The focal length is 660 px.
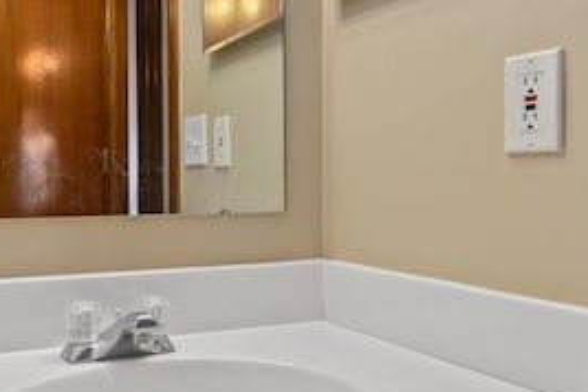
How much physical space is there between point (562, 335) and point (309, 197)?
0.48 m

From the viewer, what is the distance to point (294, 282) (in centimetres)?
110

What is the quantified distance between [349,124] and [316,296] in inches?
11.2

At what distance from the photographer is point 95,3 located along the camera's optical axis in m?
0.95

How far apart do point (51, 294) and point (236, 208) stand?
331 millimetres

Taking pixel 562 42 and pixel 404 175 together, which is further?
pixel 404 175

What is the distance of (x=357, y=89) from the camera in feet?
3.56

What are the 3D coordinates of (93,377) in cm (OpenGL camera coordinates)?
(-25, -23, -81)

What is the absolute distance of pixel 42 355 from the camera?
86 cm

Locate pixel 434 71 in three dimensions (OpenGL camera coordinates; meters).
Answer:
(0.18, 0.17, -0.94)

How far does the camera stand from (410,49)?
98 cm

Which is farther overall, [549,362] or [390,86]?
[390,86]

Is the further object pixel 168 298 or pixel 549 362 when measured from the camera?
pixel 168 298

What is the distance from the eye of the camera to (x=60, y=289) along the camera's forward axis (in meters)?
0.90

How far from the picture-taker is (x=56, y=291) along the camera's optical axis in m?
0.89

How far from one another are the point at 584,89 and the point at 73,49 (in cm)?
65

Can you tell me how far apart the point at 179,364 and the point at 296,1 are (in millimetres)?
633

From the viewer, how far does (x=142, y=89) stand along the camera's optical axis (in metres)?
1.00

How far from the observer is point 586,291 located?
0.77m

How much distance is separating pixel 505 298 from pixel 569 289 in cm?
7

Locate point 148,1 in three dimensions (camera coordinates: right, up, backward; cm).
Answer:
(-23, 30, -100)
